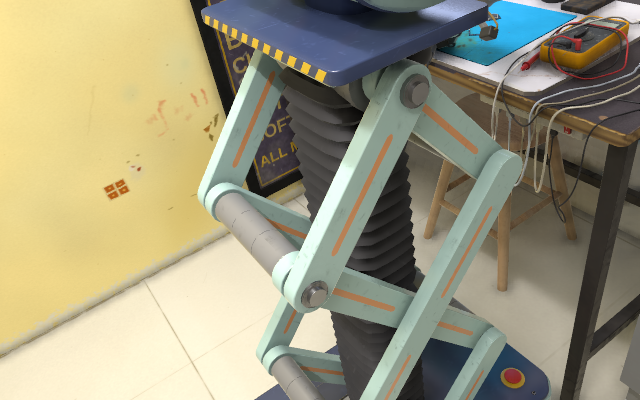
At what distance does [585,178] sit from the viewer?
1595 millimetres

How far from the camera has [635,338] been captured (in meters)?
1.013

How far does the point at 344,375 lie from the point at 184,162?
0.963 m

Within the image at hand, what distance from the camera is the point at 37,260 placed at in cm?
157.8

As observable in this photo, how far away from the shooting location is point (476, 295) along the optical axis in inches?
60.15

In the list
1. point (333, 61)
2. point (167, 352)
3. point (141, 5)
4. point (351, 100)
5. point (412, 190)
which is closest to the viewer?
point (333, 61)

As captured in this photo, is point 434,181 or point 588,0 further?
point 434,181

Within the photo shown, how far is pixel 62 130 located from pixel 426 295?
3.833ft

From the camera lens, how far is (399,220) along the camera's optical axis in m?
0.702

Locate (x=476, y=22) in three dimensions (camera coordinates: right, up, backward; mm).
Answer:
(148, 168, -506)

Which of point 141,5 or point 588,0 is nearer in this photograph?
point 588,0

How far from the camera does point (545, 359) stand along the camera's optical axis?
1.335m

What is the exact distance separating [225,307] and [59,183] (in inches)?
23.63

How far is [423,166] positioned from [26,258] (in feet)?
4.526

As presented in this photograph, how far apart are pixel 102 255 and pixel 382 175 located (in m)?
1.381

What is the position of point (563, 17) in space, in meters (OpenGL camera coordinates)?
(0.483, 0.362, -1.063)

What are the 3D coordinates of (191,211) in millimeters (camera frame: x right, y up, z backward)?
(-433, -39, -1803)

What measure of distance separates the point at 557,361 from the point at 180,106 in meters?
1.251

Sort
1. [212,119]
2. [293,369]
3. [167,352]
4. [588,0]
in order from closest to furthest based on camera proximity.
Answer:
[293,369], [588,0], [167,352], [212,119]

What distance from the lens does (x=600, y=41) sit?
35.43 inches

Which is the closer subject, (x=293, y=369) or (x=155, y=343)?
(x=293, y=369)

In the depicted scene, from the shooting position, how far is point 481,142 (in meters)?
0.661

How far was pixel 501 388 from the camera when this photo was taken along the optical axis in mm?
1085
